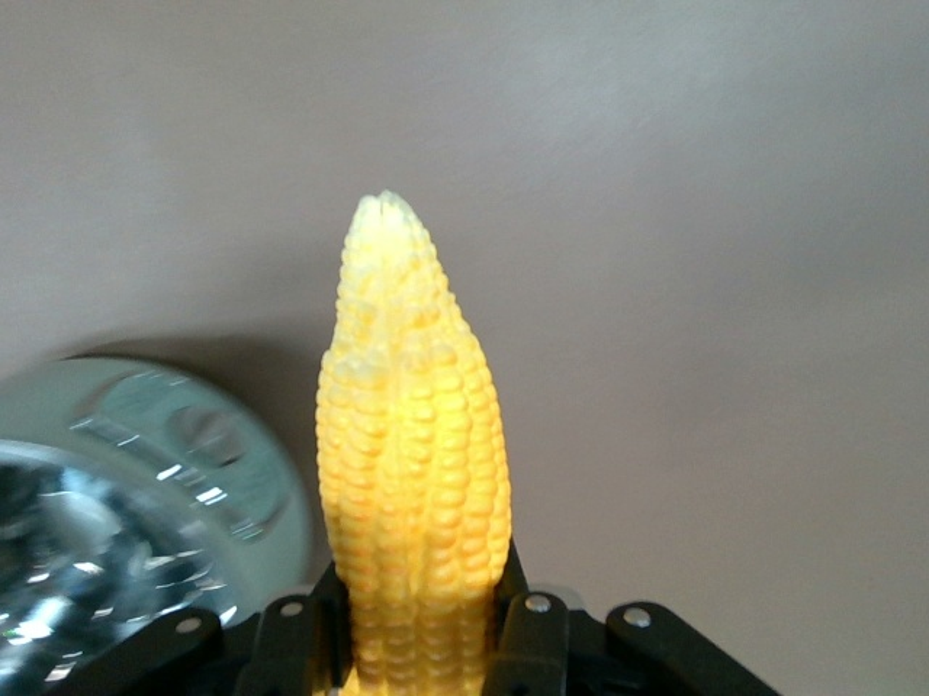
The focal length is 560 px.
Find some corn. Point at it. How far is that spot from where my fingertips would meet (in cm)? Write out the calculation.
Where the fingertips would meet: pixel (431, 554), depth ≈ 16.4 cm
Corn: pixel (414, 477), depth ≈ 11.5 cm
Forward = object depth - fingertip depth = 11.5 - 16.4 = -4.9 cm
Right of the fingertips ≈ 0.0 cm
Down from the fingertips ≈ -3.4 cm
Straight-line distance = sqrt(forward^2 + right^2 + down^2) = sqrt((-4.9)^2 + 0.0^2 + (-3.4)^2) = 6.0 cm
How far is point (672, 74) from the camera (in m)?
0.347
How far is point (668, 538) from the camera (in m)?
0.453
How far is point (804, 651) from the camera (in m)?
0.500
